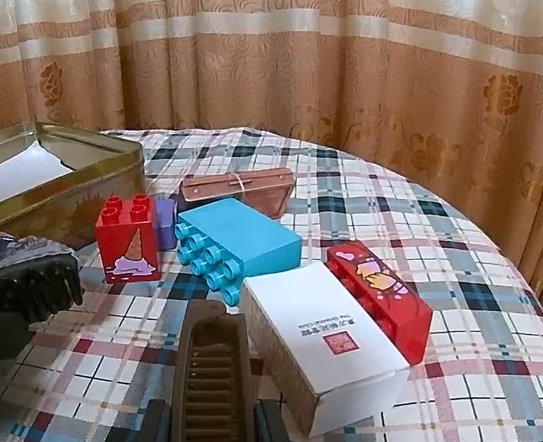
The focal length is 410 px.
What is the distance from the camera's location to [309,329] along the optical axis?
0.15 meters

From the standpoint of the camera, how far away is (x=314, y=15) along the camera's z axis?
0.52 meters

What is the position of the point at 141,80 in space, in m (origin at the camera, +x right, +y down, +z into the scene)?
(-0.200, -0.237, 0.619)

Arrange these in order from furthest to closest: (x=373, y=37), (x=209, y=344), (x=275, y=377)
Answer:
(x=373, y=37) > (x=275, y=377) > (x=209, y=344)

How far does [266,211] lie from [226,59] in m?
0.39

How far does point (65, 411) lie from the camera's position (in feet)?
0.45

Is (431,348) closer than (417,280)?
Yes

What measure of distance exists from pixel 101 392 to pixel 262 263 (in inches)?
3.71

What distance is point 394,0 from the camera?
57.7cm

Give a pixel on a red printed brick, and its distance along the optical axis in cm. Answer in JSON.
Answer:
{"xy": [381, 293], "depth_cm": 16.9}

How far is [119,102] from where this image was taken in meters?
0.63

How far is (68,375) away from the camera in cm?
15.5

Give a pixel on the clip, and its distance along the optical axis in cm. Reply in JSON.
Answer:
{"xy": [23, 280], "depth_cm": 13.3}

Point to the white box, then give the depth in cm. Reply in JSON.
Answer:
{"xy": [321, 347], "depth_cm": 14.5}

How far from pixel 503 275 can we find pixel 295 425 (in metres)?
0.17

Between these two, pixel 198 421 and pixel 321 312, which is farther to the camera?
pixel 321 312

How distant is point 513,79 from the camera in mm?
610

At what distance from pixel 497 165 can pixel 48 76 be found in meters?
0.80

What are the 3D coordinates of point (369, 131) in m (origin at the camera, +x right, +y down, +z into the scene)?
(0.154, -0.143, 0.622)

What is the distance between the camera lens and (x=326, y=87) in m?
0.60

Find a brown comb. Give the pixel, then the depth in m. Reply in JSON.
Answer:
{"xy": [215, 419], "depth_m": 0.105}
